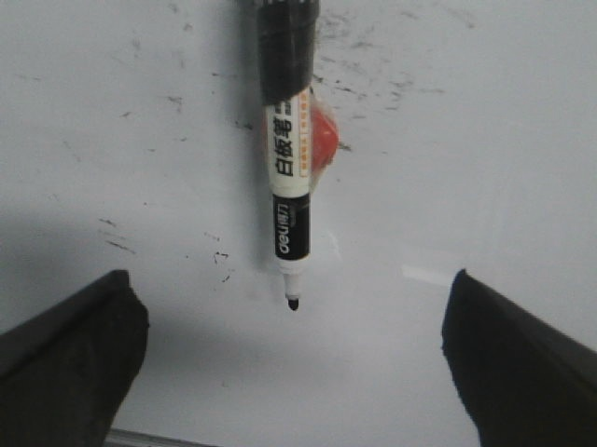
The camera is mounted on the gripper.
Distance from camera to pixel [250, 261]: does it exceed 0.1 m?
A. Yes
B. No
A
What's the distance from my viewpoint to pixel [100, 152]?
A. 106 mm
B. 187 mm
B
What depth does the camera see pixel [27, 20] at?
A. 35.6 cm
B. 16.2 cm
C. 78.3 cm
B
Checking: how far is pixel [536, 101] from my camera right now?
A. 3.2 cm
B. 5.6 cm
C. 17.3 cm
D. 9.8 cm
C
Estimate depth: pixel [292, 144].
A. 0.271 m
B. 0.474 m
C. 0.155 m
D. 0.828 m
C
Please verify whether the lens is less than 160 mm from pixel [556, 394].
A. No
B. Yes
B
